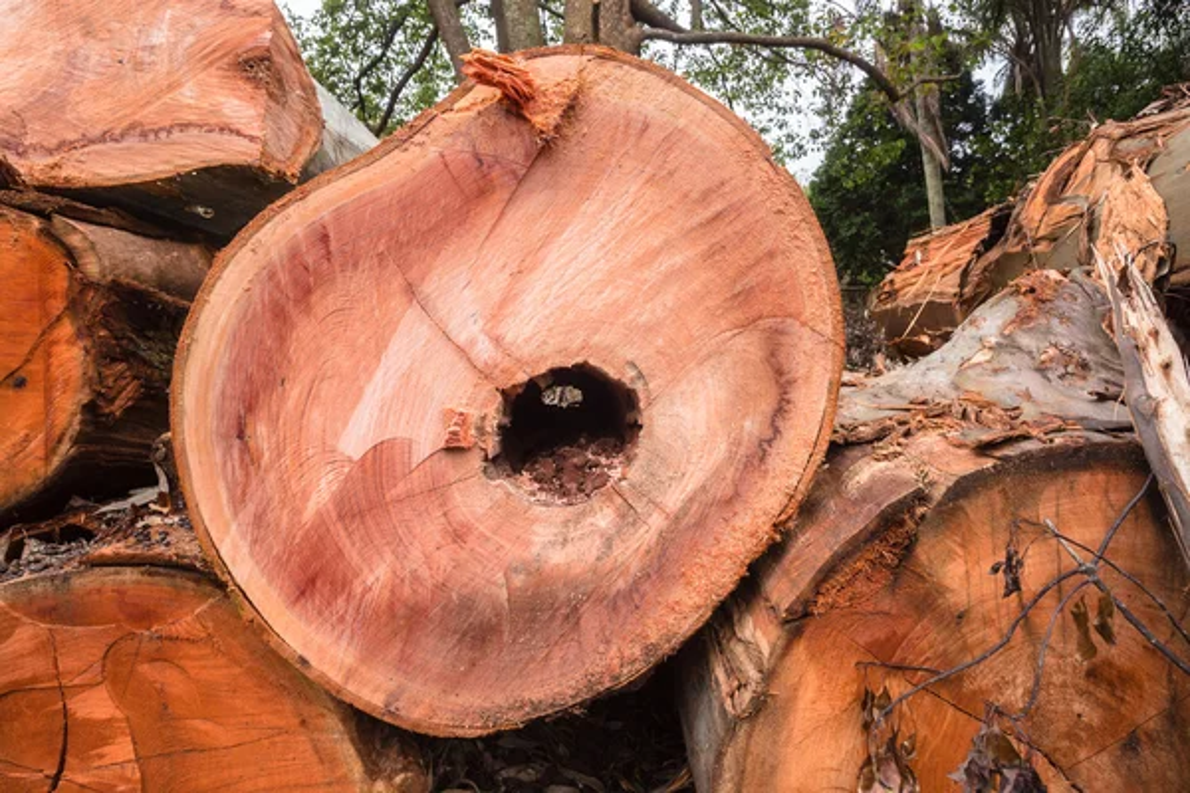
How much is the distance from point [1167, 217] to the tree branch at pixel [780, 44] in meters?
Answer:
About 2.77 meters.
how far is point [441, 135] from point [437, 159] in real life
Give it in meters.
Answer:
Looks like 0.05 meters.
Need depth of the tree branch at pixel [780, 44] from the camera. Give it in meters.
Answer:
About 5.10 meters.
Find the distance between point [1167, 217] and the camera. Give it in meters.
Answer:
It's 2.72 meters away.
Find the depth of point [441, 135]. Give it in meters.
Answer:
It's 1.94 meters away.
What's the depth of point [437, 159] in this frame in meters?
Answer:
It's roughly 1.93 meters from the lens.
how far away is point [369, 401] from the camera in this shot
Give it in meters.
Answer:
About 1.93 meters from the camera.
